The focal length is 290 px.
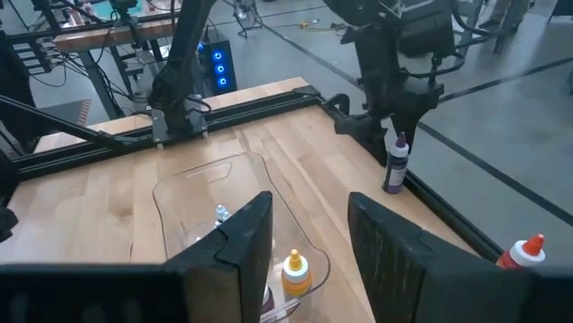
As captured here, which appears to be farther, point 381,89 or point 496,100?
point 496,100

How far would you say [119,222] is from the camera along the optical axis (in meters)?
0.51

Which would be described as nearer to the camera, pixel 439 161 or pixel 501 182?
pixel 501 182

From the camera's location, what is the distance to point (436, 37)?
1.257 feet

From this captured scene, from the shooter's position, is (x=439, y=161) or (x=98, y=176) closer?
(x=98, y=176)

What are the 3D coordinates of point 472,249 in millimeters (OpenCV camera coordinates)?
(281, 134, 430)

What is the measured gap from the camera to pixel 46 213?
0.54 meters

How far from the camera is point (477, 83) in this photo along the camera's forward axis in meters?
2.73

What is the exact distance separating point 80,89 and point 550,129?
3.97m

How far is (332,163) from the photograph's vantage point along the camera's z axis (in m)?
0.61

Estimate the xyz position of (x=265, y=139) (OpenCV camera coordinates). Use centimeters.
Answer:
(-4.6, -5.0, 69.2)

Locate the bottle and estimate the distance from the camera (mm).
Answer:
(395, 166), 494 mm

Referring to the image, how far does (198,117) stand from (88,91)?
265.3 cm

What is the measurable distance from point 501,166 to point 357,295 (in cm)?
194.7

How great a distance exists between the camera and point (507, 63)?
3.06 metres

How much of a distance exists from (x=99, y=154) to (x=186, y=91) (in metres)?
0.25

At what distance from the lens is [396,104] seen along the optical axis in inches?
16.95

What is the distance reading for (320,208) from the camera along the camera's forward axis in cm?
51.4
